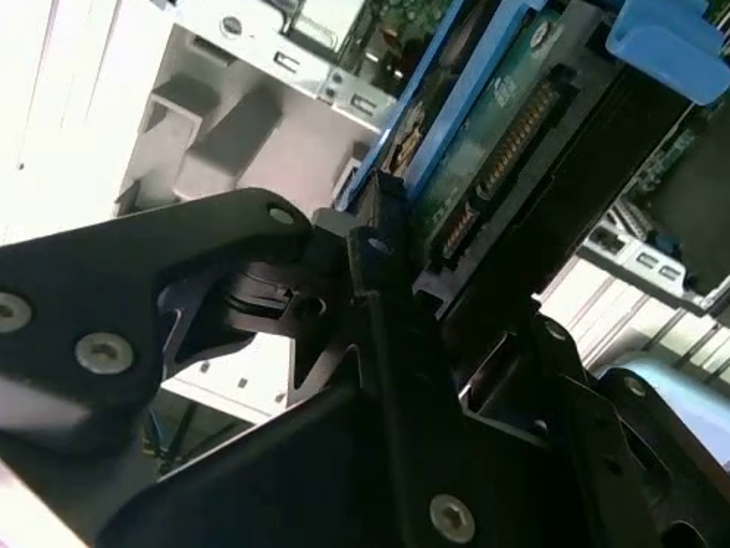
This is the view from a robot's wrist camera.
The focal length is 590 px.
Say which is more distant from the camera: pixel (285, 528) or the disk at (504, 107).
That's the disk at (504, 107).

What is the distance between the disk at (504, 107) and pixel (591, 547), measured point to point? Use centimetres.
Roughly 8.4 centimetres.

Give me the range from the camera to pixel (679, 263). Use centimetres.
29.1 centimetres, roughly.

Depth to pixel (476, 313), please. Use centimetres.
That's 12.5 centimetres.

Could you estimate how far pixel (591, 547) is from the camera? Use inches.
2.7 inches.

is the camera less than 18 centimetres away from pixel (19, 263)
Yes

